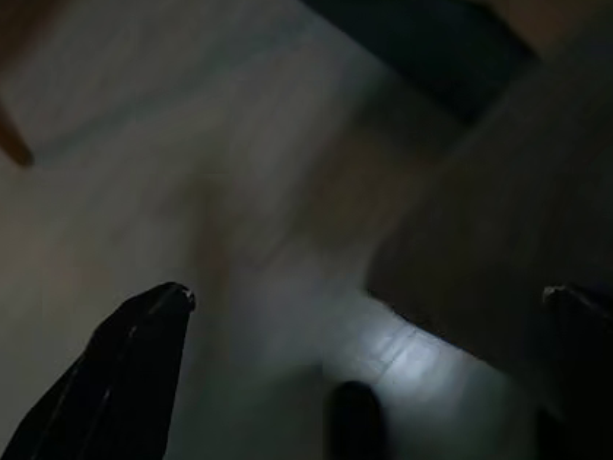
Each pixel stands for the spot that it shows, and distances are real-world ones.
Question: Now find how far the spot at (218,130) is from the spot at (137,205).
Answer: It comes to 12.8 cm.

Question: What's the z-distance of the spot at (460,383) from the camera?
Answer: It's roughly 66.3 cm from the lens.

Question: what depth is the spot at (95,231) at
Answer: Depth: 68.8 cm.

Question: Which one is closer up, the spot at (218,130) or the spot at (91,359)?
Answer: The closer one is the spot at (91,359).

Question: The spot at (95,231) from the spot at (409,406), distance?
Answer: Around 40.5 cm.

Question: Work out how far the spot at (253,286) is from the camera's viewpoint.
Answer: 66.8 cm or so.

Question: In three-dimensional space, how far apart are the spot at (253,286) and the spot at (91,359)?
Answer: Approximately 58.7 cm.

